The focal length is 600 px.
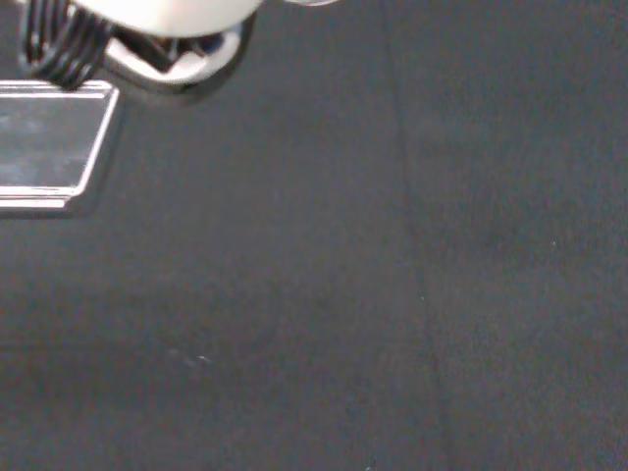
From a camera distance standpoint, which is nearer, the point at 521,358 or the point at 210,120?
the point at 521,358

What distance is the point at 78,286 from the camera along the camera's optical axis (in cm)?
28.4

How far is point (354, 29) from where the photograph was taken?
42.7 centimetres

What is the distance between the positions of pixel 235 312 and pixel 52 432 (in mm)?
87

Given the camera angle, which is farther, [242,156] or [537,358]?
[242,156]

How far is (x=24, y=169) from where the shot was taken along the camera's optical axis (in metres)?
0.333

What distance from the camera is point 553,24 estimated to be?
43.0cm

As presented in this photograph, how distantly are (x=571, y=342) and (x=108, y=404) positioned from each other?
0.198m

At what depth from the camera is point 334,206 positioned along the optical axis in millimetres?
316

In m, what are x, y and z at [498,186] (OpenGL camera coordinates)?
(0.099, 0.027, -0.326)

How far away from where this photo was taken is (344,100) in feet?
1.229

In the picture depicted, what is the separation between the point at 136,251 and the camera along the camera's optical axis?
0.297 m

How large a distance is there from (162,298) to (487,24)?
11.98 inches

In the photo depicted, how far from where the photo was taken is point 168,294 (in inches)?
11.05

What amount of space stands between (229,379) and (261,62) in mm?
231

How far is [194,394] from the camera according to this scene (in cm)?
24.8

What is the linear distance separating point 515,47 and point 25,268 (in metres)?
0.333

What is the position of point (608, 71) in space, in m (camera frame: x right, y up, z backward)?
(0.190, 0.108, -0.394)

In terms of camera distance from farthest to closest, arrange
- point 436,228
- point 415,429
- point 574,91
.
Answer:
point 574,91 > point 436,228 > point 415,429

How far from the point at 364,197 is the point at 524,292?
94 mm

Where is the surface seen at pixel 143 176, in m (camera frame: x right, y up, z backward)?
(-0.095, 0.033, -0.331)

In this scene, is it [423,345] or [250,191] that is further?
[250,191]

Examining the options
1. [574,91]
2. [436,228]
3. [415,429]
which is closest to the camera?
[415,429]
